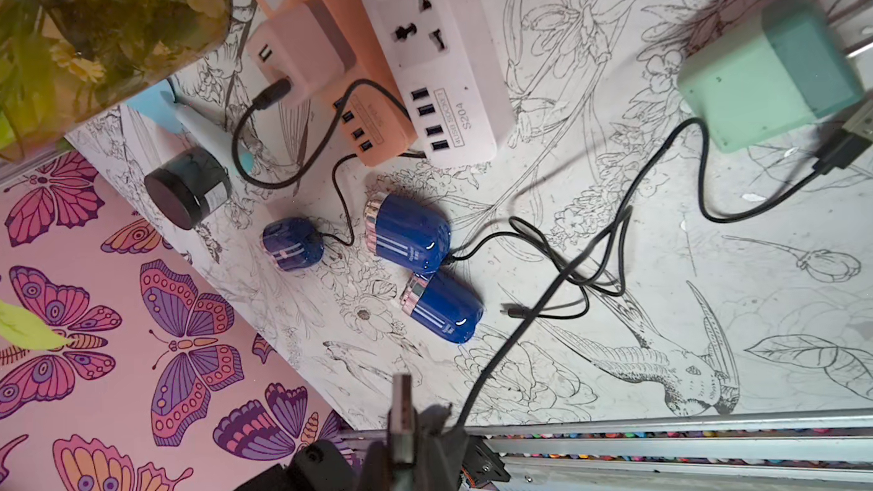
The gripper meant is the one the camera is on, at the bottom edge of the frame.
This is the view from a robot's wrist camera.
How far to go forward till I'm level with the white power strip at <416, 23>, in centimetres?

Roughly 17.7 cm ahead of the tips.

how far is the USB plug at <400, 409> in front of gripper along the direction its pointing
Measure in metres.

0.015 m or so.

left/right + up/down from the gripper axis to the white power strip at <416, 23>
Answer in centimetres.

It's 0.6 cm right and 7.9 cm up in the gripper's frame.

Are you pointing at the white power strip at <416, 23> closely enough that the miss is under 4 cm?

no

